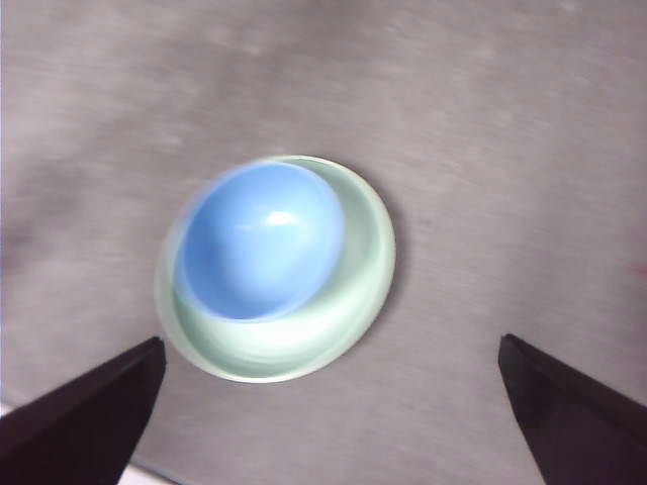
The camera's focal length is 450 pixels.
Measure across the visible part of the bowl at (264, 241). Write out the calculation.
True size ≈ 13.4 cm
Edges: (244, 322), (276, 161)
Apparent size = sqrt((276 - 244)^2 + (322 - 161)^2) = 164 px
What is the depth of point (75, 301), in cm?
44.4
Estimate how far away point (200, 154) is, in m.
0.48
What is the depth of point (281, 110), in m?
0.47
